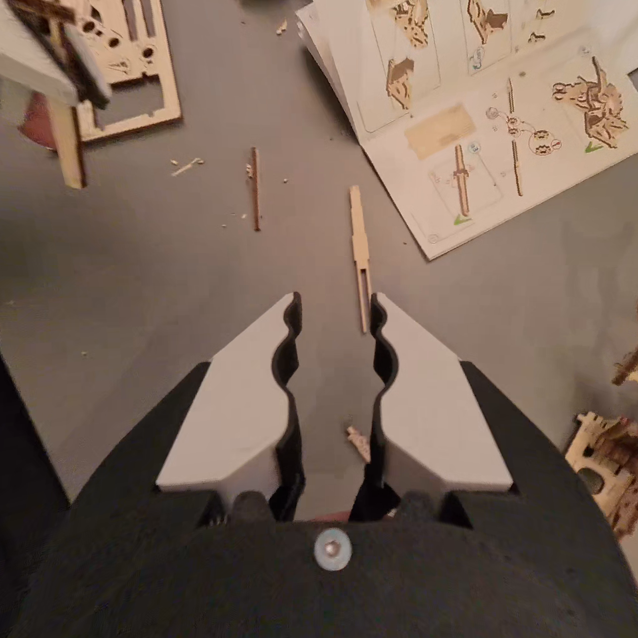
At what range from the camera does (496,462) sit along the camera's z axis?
2.50 inches

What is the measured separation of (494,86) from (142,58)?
9.15 inches

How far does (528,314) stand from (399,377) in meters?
0.14

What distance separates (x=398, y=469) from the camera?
69mm

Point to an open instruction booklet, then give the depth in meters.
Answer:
(472,88), 0.203 meters

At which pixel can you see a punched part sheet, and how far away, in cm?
(132, 26), 23.8 cm

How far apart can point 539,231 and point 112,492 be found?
23.2 centimetres

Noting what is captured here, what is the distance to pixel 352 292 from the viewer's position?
0.20m

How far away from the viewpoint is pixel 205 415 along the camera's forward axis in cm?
7.7

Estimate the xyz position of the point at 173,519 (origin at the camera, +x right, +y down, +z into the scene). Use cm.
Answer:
(-2.5, 3.6, 5.7)

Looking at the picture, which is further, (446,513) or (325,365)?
(325,365)

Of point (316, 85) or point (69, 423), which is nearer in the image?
point (69, 423)

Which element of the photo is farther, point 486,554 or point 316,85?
point 316,85

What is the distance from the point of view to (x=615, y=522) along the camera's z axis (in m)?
0.15

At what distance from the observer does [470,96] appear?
0.665 ft

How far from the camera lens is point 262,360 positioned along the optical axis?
9.3cm

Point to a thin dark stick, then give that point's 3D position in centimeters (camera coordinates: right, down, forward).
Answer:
(255,187), at (-3.9, -8.1, 20.7)

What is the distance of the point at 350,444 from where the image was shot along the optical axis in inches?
7.13

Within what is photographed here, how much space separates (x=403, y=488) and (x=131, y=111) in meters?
0.28

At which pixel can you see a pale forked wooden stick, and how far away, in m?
(358, 242), 0.196 m

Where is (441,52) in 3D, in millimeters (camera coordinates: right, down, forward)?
(74, -157, 193)
